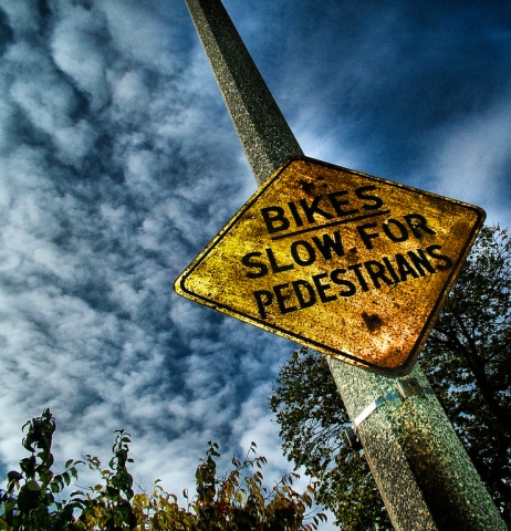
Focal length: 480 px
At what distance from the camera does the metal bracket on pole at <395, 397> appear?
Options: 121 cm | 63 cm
121 cm

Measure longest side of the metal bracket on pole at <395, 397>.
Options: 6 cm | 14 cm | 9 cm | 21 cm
21 cm

